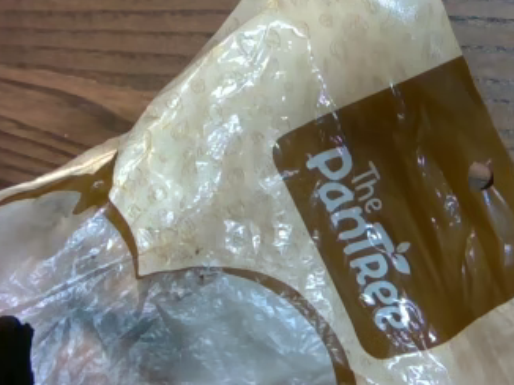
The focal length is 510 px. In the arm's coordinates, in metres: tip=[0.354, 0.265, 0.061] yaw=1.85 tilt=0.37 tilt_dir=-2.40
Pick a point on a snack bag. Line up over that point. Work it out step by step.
Snack bag: at (281, 273)
Going straight down, the gripper lands at: (334, 258)
Error right in the image ~ -0.015 m
Error up in the image ~ -0.004 m
Image right, in the arm's axes = (cos(yaw), sin(yaw)) = (cos(1.85), sin(1.85)) = (-0.276, 0.961)
Image up, in the arm's axes = (-sin(yaw), cos(yaw)) = (-0.961, -0.276)
Move = error right * image right + error up * image up = -0.015 * (-0.276, 0.961) + (-0.004) * (-0.961, -0.276) = (0.008, -0.013) m
Goal = tip + move = (0.354, 0.265) + (0.008, -0.013) = (0.362, 0.252) m
Length of the move = sqrt(0.008**2 + (-0.013)**2) = 0.015 m
Lined up before moving (within 0.02 m)? 0.015 < 0.02, so yes
